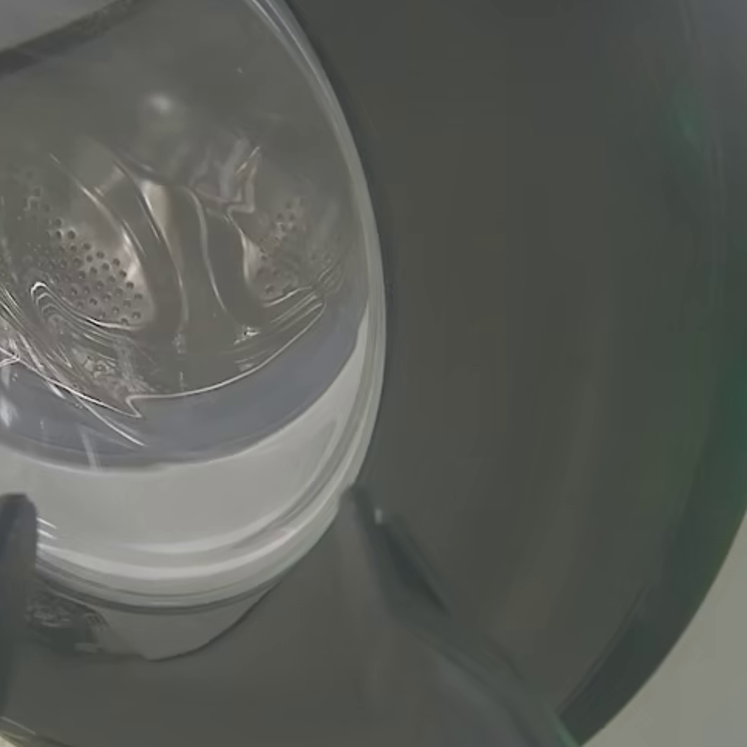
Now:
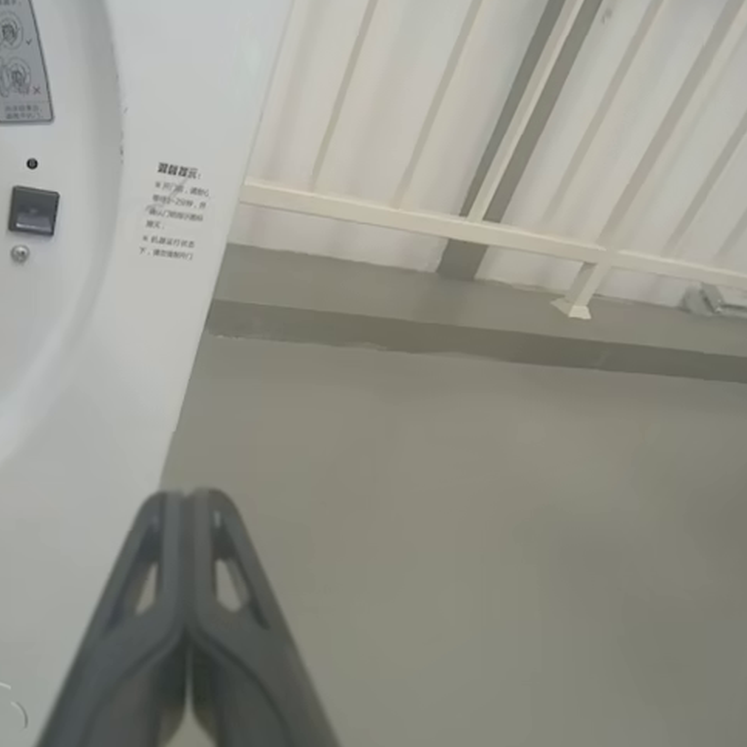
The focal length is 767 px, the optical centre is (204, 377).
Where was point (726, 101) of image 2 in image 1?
out of view
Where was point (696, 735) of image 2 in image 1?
out of view
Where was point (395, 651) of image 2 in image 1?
out of view
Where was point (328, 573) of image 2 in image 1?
out of view
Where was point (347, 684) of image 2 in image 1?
out of view
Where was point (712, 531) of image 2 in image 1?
out of view
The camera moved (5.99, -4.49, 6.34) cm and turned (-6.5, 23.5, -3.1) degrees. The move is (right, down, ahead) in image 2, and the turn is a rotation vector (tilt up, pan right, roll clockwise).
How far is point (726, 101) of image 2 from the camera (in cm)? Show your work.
Same point in image 1: out of view, so can't triangulate
Depth by eye ≈ 137.0 cm
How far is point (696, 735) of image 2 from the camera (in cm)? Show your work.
Same point in image 1: out of view, so can't triangulate
Depth by eye ≈ 77.3 cm
